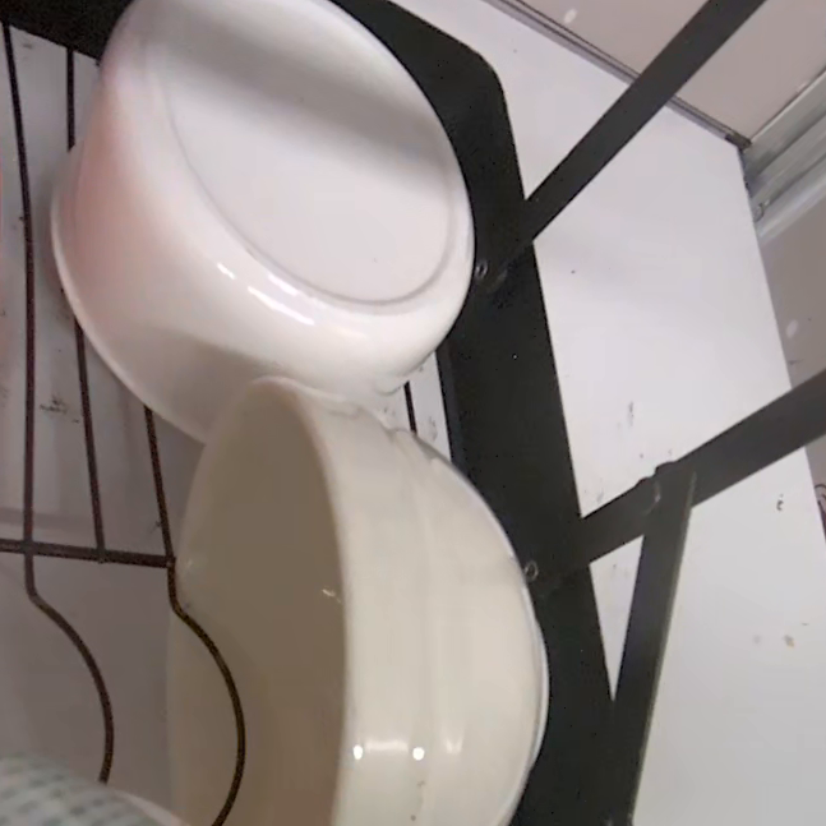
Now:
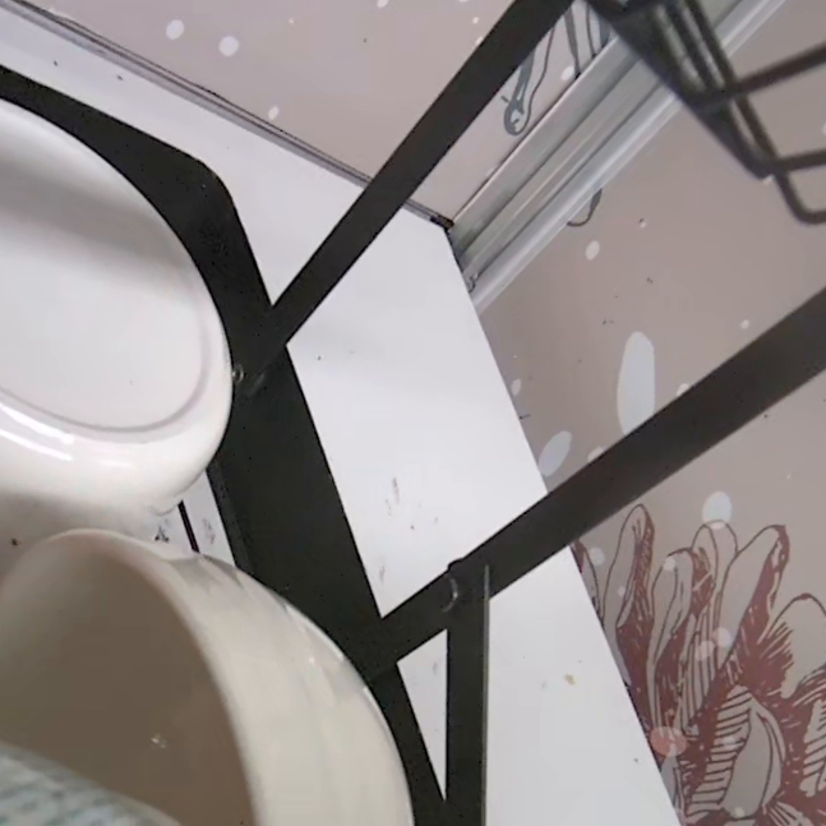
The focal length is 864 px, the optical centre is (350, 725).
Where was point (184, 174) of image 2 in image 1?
[460, 65]
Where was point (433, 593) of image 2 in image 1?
[635, 496]
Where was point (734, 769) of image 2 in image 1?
out of view
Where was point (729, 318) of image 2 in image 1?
out of view
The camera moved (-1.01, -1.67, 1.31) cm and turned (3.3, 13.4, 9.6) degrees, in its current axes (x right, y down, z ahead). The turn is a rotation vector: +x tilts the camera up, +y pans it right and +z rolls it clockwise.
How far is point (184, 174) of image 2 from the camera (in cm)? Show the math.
In image 1: (460, 65)
Lens distortion: small, but non-square pixels can throw off triangulation
Estimated depth ≈ 26.3 cm
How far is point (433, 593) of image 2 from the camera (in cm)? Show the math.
In image 1: (635, 496)
Lens distortion: small, but non-square pixels can throw off triangulation
Estimated depth ≈ 21.8 cm
